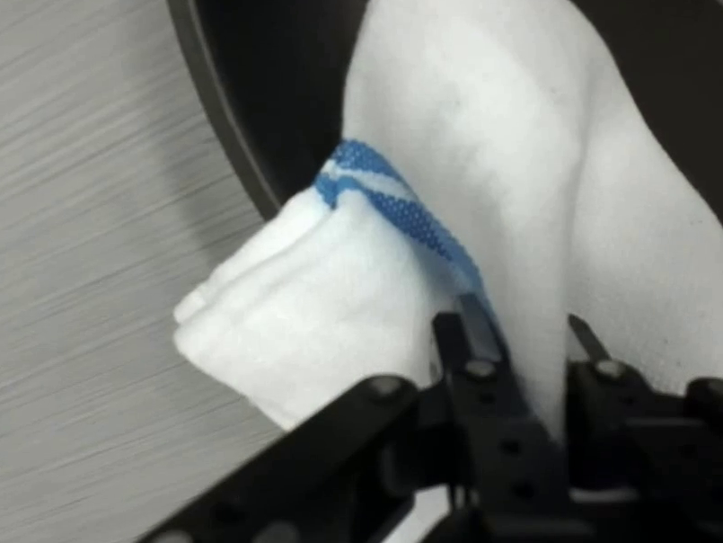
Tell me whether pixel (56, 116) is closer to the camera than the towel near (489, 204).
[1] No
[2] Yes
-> [1]
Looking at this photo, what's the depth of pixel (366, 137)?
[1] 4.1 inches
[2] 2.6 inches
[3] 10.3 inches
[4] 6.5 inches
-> [4]
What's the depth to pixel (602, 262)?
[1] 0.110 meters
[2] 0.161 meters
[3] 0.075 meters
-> [2]
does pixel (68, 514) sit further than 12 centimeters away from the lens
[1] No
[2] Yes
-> [2]
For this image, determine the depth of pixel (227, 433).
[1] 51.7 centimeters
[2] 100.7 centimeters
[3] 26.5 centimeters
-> [3]
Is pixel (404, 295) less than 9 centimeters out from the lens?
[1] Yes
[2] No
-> [2]
